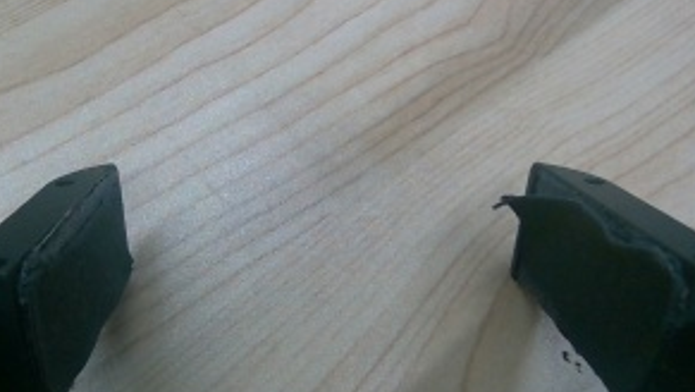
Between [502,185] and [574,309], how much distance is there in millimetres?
38

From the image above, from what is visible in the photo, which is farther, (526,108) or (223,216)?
(526,108)

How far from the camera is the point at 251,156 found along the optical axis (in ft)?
0.37

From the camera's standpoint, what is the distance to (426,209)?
0.11 m

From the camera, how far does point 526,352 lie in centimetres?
10.1

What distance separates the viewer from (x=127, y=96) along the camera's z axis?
11.5cm

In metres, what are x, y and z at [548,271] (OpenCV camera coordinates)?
(0.033, 0.013, 0.090)

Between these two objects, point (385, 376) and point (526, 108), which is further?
point (526, 108)

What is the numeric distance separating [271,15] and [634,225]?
0.10 meters

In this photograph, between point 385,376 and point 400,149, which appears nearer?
point 385,376

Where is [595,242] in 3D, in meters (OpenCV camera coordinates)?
(0.036, 0.007, 0.079)

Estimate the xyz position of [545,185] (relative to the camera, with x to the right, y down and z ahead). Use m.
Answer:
(0.033, -0.002, 0.093)

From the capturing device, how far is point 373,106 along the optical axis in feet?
0.40

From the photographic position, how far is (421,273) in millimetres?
105

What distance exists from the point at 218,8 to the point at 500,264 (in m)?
0.09

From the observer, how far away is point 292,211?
0.11 metres

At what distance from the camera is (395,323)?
10.0 cm

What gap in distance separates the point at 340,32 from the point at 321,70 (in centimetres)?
1.3

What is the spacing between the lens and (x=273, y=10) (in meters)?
0.13

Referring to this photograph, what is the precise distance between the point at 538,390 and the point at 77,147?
106 millimetres
